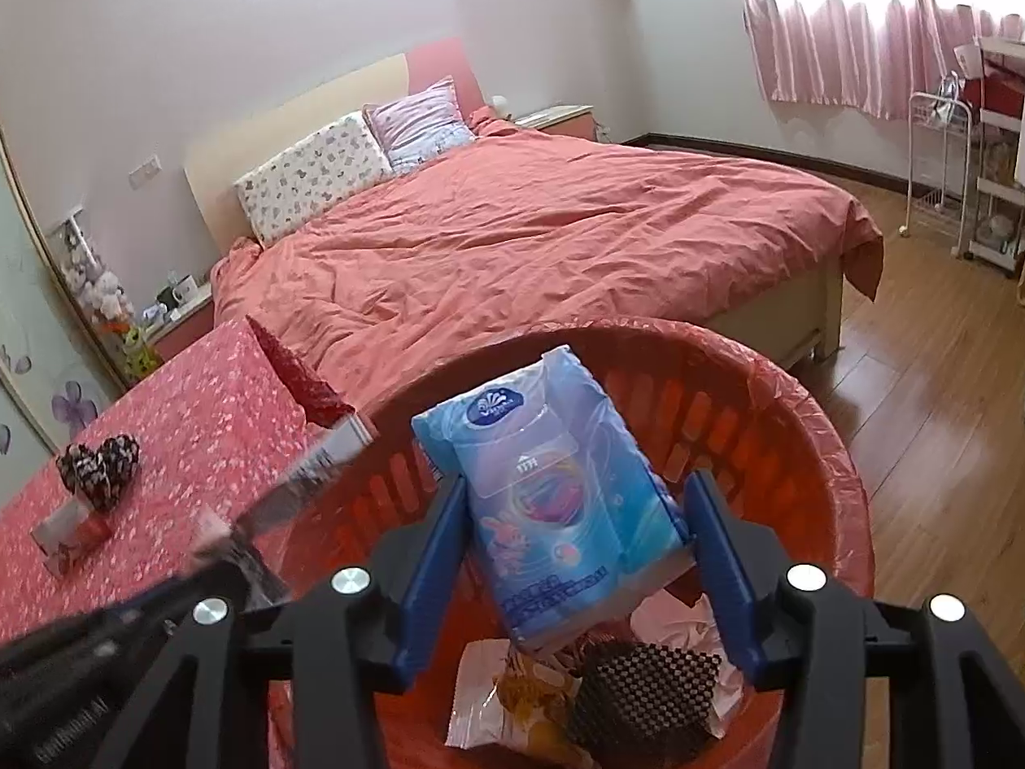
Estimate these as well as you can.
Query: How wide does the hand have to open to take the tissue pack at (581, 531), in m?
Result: Around 0.043 m, I'd say.
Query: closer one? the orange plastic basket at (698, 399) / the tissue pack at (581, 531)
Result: That would be the tissue pack.
